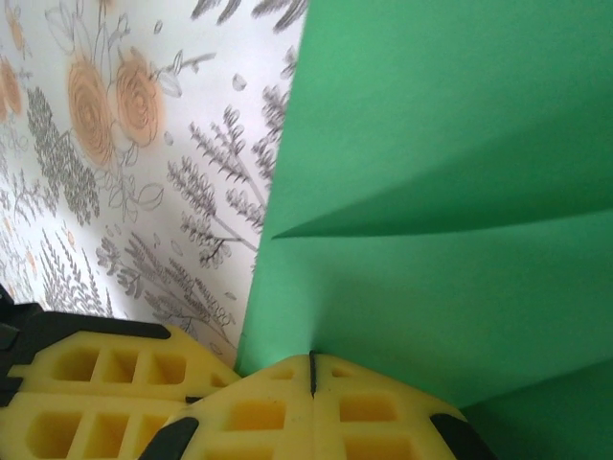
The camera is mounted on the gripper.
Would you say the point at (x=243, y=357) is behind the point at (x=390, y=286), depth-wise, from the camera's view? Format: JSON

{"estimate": true}

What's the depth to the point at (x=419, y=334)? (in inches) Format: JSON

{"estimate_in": 3}

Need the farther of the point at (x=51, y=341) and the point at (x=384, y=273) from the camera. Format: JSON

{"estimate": "point at (x=51, y=341)"}

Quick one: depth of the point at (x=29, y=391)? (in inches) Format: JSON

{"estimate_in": 4}

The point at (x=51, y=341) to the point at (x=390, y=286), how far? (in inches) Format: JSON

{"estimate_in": 4}

